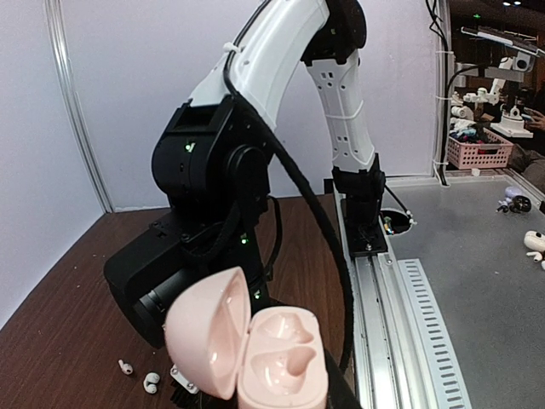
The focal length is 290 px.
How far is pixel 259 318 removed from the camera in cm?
8.3

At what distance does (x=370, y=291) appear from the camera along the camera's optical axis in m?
0.40

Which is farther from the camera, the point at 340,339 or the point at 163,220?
the point at 340,339

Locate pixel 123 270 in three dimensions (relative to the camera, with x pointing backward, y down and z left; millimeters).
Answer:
(-155, 35, 96)

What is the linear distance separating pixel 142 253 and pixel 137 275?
0.02 m

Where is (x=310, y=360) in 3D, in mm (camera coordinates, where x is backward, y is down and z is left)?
(-65, 37, -8)

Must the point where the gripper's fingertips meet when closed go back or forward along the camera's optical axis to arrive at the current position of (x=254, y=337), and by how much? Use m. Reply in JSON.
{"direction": "back", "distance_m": 0.019}

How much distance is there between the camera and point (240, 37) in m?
0.21

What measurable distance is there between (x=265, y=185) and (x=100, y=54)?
0.77 m

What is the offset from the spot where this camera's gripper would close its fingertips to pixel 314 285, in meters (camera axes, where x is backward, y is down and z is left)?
(-0.342, 0.060, -0.053)

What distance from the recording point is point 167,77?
63.7cm

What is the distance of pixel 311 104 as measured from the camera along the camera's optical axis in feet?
2.13

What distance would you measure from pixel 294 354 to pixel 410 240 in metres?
0.48

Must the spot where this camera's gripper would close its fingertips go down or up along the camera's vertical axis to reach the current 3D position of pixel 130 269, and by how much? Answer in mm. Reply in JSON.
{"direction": "up", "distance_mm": 19}

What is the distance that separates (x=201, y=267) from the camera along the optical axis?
0.18m

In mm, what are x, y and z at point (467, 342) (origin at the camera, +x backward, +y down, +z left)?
(-290, 166, -243)

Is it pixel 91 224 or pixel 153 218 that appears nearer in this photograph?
pixel 153 218

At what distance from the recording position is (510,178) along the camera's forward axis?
62.8cm

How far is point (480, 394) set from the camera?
22.5 centimetres

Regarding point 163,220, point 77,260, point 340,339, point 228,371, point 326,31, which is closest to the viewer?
point 228,371

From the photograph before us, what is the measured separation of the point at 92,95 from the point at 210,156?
0.79 m

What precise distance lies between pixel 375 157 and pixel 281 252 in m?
0.24

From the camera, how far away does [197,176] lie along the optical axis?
6.64 inches

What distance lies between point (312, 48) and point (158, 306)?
325 mm

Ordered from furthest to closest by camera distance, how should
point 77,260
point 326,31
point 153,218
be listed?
point 153,218, point 77,260, point 326,31

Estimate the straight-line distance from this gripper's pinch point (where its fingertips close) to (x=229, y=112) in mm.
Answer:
143

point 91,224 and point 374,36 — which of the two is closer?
point 374,36
